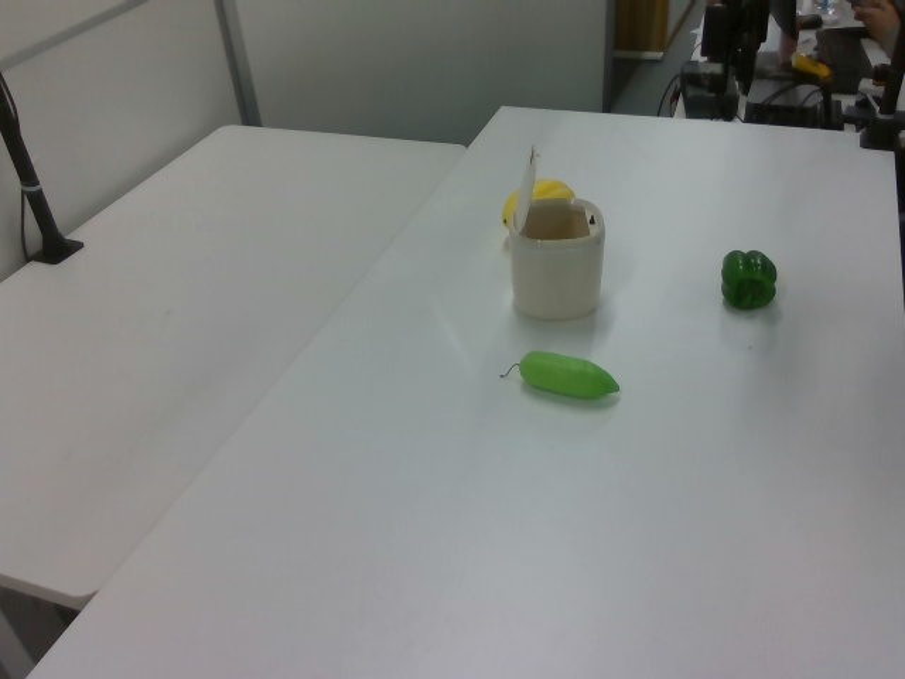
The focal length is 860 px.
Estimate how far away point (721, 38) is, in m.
1.008
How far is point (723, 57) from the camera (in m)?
1.032
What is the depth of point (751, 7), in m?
1.051
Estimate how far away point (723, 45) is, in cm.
101.5
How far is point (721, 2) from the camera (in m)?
1.025
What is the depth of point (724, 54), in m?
1.030
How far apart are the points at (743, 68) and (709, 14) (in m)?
0.136
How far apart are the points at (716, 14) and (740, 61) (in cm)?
13.1
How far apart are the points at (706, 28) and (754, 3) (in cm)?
9.6
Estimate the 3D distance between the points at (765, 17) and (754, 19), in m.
0.050
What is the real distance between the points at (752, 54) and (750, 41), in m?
0.017
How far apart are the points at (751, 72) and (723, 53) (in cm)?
11.7
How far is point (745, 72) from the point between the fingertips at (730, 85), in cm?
4.4
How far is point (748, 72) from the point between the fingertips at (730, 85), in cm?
4.4
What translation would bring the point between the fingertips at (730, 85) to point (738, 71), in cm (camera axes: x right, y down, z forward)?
2.0, -2.7, 2.9
